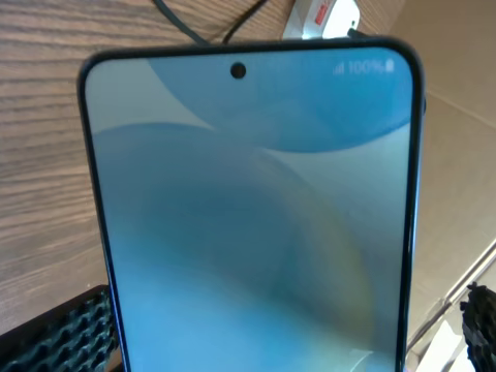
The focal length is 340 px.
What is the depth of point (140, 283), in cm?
8.4
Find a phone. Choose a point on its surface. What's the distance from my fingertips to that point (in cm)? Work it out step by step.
Where the fingertips would meet: at (280, 305), depth ≈ 9.5 cm
Phone: at (254, 138), depth ≈ 7.2 cm
Ahead = object depth - fingertip depth = 7.2 - 9.5 = -2.3 cm
Right of the fingertips ≈ -0.5 cm
Down from the fingertips ≈ -4.4 cm
Total distance = √(ahead² + right² + down²) = √((-2.3)² + (-0.5)² + (-4.4)²) = 5.0 cm
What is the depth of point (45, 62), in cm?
17.7
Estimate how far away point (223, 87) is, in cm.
6.8
